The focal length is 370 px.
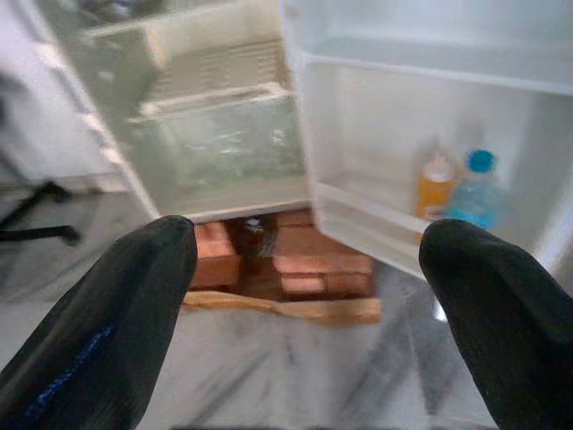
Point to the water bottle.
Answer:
[474,192]

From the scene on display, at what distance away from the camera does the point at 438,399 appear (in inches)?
27.93

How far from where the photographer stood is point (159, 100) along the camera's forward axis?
0.752m

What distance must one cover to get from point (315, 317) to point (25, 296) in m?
0.864

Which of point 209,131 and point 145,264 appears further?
point 209,131

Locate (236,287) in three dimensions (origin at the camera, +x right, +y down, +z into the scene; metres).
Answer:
(-0.132, 0.185, 0.930)

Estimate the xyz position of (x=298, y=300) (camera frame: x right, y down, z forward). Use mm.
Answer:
(23, 204, 866)

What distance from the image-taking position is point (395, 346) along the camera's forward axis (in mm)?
797

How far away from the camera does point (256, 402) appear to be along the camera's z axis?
767 mm

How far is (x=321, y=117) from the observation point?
544 millimetres

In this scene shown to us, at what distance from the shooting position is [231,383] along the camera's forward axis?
2.638 ft

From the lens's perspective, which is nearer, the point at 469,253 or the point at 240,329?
the point at 469,253

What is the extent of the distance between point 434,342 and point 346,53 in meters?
0.632

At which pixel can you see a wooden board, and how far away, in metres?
(295, 309), 0.856 metres

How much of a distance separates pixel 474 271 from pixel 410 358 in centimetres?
78.6

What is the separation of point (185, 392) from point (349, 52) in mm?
756

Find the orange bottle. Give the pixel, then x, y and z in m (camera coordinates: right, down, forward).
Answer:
[436, 184], at (0.201, -0.041, 0.499)

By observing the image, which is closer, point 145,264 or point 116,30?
point 145,264

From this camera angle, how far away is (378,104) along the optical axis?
1.718 feet

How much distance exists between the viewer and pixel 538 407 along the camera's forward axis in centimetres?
6.2
